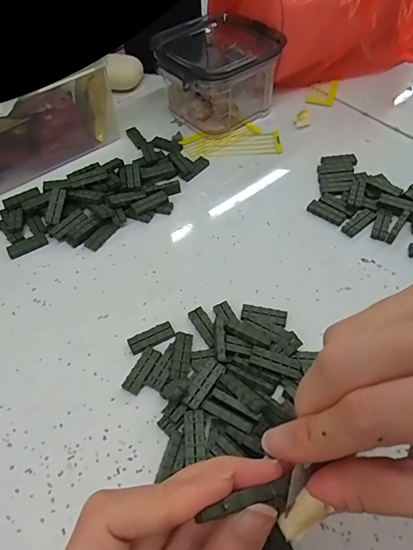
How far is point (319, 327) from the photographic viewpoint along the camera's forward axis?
287 mm

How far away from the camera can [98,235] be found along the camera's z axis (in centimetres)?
34.3

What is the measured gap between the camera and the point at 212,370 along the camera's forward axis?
253 millimetres

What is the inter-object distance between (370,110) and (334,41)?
0.08 metres

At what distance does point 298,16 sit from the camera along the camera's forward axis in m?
0.40

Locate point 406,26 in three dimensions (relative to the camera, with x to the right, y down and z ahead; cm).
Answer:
(19.8, -24.7, 40.4)

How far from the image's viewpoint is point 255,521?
4.99 inches

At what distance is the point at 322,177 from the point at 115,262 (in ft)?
0.67

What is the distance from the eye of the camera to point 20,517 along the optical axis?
22.6cm

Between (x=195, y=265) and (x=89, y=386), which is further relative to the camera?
(x=195, y=265)

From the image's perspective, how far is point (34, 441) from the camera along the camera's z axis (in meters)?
0.25

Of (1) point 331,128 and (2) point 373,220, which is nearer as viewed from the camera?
(2) point 373,220

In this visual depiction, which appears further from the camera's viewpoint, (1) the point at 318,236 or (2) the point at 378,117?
(2) the point at 378,117

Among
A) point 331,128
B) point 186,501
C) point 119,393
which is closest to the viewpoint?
point 186,501

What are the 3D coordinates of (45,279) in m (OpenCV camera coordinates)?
(-0.128, 0.004, 0.323)

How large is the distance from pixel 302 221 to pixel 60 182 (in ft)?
0.70

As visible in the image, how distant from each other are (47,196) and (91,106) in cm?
11.2

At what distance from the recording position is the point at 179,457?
228 mm

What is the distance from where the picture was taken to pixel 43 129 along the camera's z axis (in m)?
0.39

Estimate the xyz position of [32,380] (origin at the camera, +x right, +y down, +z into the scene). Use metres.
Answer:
(-0.117, 0.071, 0.274)

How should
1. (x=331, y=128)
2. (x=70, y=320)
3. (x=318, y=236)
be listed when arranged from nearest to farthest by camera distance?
1. (x=70, y=320)
2. (x=318, y=236)
3. (x=331, y=128)

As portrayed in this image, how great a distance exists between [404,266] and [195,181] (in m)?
0.20

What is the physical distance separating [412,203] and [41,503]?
343mm
